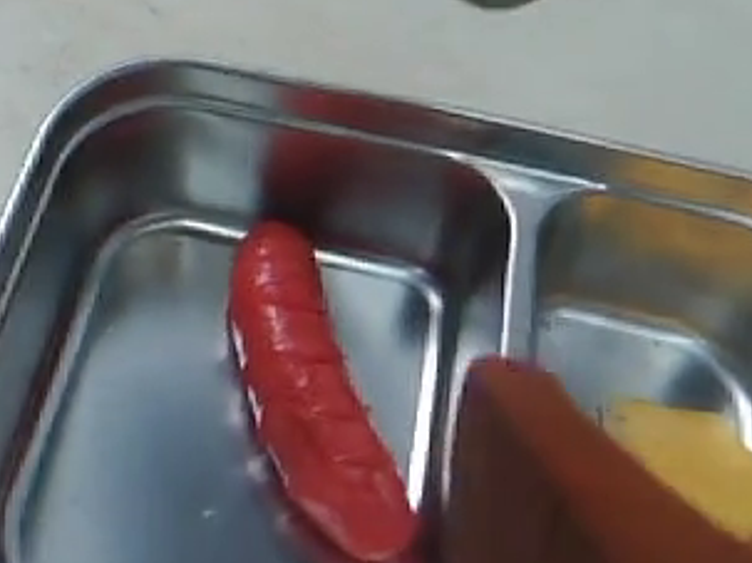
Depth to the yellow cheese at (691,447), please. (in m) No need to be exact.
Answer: 0.31 m.
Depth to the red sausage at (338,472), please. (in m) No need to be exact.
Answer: 0.31 m.
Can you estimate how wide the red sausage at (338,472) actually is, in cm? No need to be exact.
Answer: 3 cm.
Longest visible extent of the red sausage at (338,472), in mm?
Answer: 90 mm.
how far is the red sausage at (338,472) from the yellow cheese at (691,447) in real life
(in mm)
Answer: 90 mm.
